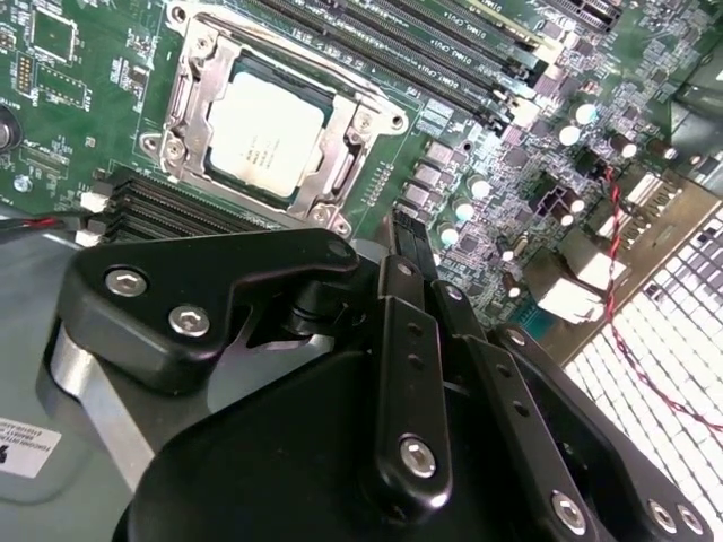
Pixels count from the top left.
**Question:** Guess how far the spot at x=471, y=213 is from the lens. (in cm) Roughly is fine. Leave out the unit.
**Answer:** 20

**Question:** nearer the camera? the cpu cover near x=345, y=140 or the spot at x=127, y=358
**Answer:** spot at x=127, y=358

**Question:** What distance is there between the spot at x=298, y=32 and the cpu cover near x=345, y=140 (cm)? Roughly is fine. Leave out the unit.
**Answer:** 4

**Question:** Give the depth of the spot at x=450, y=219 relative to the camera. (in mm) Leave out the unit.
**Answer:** 210

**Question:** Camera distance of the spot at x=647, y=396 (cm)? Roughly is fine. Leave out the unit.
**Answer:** 16

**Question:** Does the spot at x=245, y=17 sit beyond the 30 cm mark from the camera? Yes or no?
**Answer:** No

